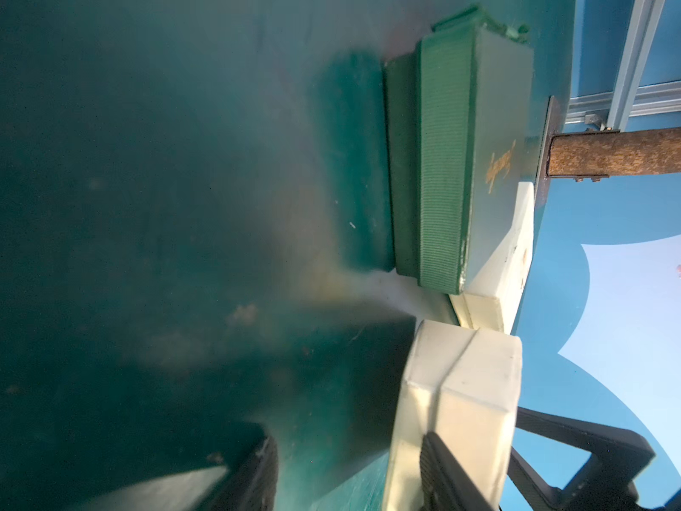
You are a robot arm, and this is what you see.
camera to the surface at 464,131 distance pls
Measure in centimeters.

9.3 centimeters.

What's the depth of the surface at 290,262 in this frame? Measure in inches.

3.3 inches.

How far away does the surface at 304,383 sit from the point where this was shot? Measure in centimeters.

9.9 centimeters.

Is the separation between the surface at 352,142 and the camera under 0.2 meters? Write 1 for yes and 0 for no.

1

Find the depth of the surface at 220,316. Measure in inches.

2.8 inches.

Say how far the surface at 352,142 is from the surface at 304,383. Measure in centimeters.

7.9 centimeters.

